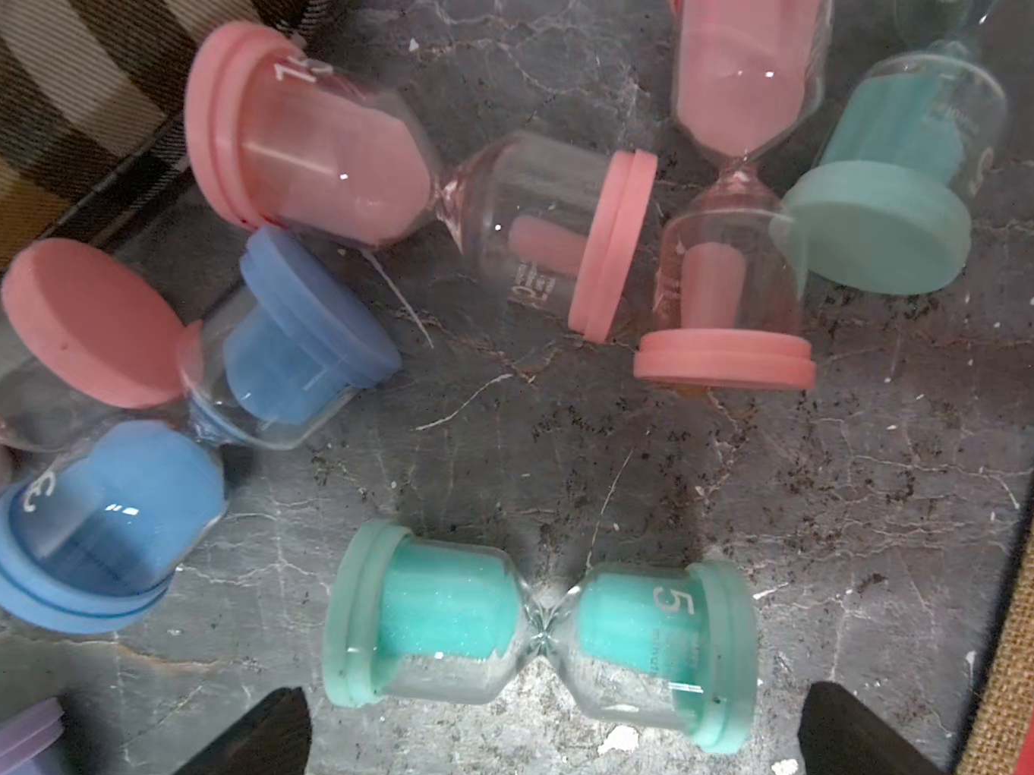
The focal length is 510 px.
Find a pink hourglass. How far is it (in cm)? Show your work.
Position in the image: (310, 149)
Edges: (186, 104), (634, 250)
Size in pixels = √((634 − 186)² + (250 − 104)²) = 471 px
Real size ≈ 10.3 cm
Depth = focal length × real size ÷ size in pixels = 510 × 10.3 ÷ 471 = 11.2 cm
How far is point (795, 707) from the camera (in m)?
0.157
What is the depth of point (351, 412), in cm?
15.4
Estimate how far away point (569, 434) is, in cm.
15.4
